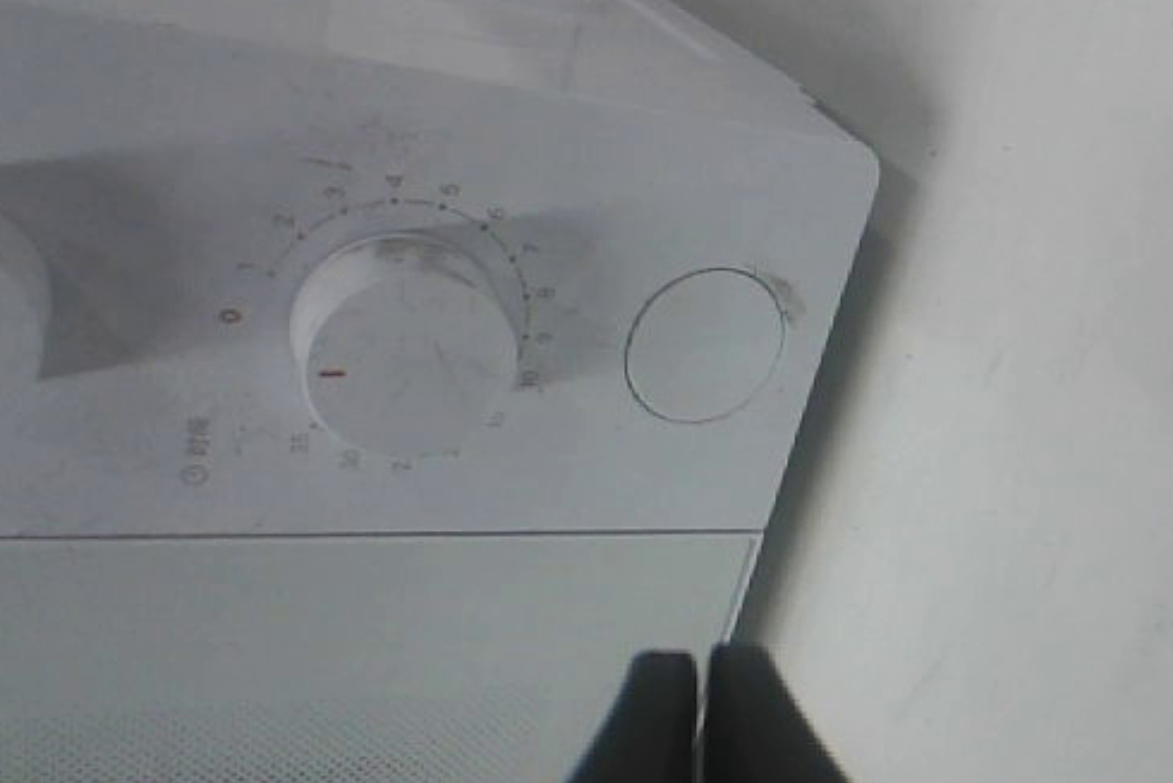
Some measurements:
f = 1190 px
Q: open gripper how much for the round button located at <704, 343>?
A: 3.5 centimetres
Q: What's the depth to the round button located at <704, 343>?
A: 24.6 centimetres
